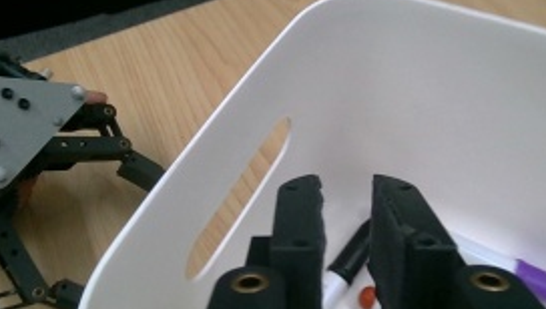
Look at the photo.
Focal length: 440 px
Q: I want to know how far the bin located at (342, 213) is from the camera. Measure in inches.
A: 10.7 inches
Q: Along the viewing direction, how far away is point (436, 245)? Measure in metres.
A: 0.071 metres
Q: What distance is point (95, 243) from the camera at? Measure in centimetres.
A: 29.2 centimetres
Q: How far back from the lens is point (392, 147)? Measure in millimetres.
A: 249 millimetres
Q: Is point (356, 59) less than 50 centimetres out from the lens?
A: yes
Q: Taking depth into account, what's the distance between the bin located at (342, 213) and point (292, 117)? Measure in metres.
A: 0.099 metres
